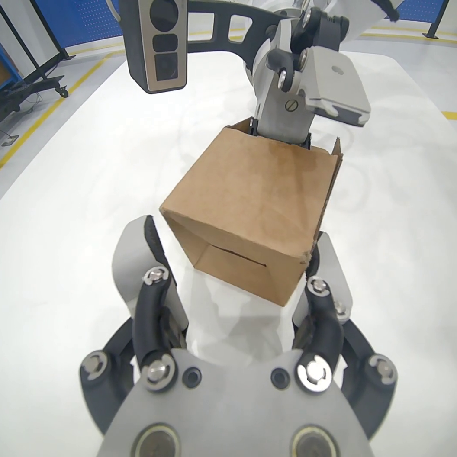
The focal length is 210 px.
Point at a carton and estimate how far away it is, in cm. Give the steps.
Position in the image: (255, 200)
Edges: (189, 170), (320, 227)
Span in pixels = sqrt((320 - 189)^2 + (227 - 170)^2) = 143 px
Physical span: about 8.1 cm
Distance = focal length * physical span / span in pixels = 210 * 8.1 / 143 = 11.9 cm
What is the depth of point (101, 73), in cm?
204.6
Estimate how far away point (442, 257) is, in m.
0.172
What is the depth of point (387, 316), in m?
0.149
